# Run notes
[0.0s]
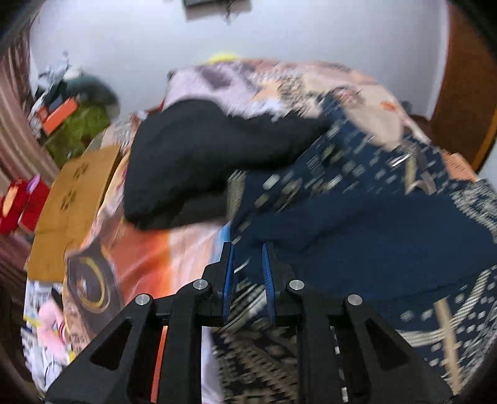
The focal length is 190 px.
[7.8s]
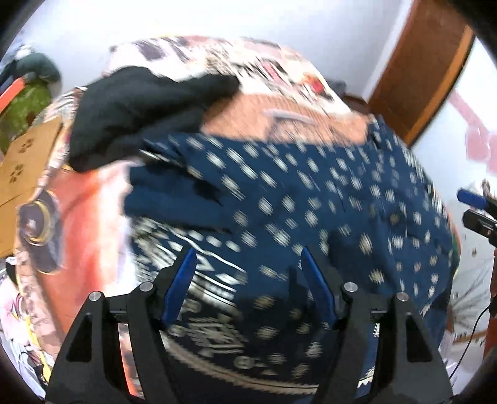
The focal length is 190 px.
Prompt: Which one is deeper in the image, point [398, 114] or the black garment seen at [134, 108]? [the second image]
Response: point [398, 114]

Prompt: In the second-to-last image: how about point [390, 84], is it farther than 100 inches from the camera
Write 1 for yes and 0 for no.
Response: 0

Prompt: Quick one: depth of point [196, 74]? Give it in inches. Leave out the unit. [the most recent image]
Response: 15.8

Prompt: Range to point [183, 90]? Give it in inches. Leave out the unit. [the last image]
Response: 8.3

